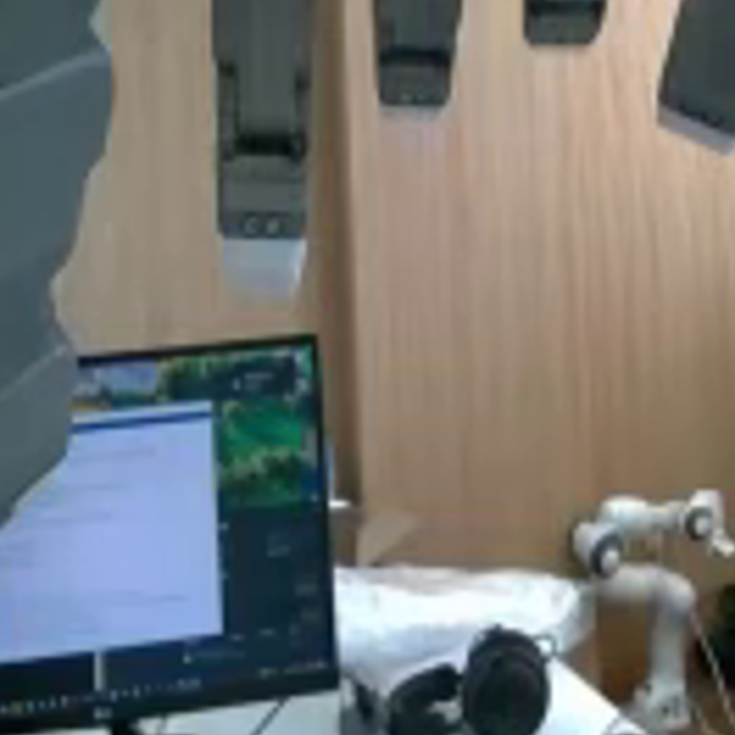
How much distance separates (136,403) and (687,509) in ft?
7.626

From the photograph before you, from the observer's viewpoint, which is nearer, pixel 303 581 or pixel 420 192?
pixel 303 581

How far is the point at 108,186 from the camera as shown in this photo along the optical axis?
101.29 inches

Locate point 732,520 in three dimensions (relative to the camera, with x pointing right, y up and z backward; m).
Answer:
(1.483, -0.469, -3.084)

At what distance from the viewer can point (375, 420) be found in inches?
102.30

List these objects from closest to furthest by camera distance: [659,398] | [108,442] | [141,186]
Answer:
[108,442]
[141,186]
[659,398]

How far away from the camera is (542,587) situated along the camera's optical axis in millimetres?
1157

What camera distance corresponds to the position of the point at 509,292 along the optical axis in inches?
108.06

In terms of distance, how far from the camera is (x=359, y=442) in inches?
101.93

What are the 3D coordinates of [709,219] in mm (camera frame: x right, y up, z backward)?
(1410, 458, -3079)

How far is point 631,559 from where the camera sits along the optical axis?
112.27 inches

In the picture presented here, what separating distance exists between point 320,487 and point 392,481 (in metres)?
1.668

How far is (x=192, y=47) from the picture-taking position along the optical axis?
104.60 inches

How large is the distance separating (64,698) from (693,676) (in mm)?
2780

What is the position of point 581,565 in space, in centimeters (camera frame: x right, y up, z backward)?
(78.1, -54.0, -279.0)

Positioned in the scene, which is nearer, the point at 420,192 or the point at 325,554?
the point at 325,554

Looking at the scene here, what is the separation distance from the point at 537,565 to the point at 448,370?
2.031ft

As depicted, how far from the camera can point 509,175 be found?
2.753 metres

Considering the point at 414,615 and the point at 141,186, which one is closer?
the point at 414,615

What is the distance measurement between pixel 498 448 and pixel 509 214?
2.093ft

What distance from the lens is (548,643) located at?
42.09 inches

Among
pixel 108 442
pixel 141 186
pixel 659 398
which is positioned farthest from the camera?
pixel 659 398

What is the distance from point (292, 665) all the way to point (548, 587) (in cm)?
43.0
